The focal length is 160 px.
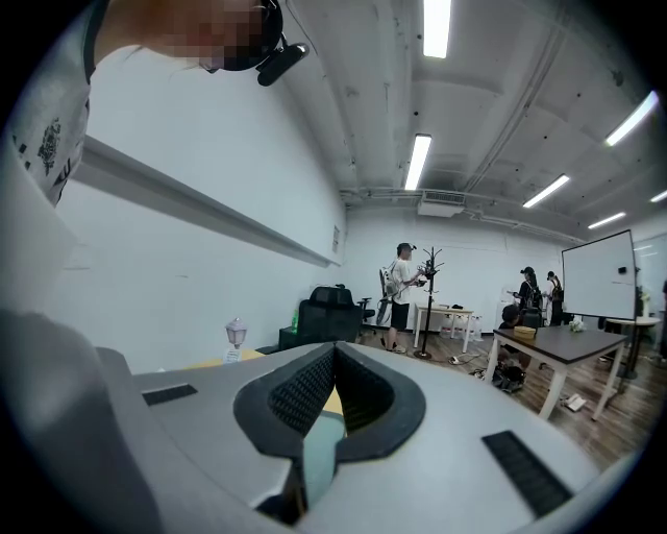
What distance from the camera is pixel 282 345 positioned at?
59.33 inches

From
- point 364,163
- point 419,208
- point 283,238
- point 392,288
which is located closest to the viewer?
point 283,238

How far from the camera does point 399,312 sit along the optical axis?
2239 millimetres

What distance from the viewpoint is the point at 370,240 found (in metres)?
3.935

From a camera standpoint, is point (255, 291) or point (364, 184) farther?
point (364, 184)

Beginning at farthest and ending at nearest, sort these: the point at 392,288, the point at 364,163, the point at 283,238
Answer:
1. the point at 364,163
2. the point at 392,288
3. the point at 283,238

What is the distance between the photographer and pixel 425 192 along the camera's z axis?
9.493 feet

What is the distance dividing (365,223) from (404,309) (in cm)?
251.6

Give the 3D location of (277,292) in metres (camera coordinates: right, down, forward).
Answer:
(-0.659, 0.321, 1.762)

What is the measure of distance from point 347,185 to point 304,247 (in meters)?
2.005

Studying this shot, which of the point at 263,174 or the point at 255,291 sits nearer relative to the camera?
the point at 263,174

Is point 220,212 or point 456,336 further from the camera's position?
point 456,336

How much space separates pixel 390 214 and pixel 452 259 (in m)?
1.920

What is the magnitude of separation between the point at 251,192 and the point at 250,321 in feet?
3.787

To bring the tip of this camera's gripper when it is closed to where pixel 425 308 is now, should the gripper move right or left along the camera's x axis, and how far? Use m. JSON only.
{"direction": "right", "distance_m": 1.710}

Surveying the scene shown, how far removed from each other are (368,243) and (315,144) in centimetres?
256.7

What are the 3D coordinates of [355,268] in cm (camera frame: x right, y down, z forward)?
(55.1, 9.1, 398.5)

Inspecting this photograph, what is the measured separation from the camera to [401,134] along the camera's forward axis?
178.9cm

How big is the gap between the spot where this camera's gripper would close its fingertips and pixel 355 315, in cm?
112.5

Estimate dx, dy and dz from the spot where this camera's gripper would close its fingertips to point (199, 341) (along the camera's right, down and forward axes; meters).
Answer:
(-0.943, 0.488, 0.738)

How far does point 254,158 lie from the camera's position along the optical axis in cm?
108.4

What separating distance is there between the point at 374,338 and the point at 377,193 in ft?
10.403

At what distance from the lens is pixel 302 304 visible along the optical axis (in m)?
1.280

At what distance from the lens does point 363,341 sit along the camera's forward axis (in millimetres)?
2737

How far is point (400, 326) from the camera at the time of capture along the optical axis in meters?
2.223

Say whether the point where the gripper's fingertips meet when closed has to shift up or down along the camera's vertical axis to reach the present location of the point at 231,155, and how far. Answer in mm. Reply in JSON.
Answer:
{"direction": "up", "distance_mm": 836}

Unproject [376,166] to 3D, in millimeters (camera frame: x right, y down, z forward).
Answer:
(830, -1932, 2736)
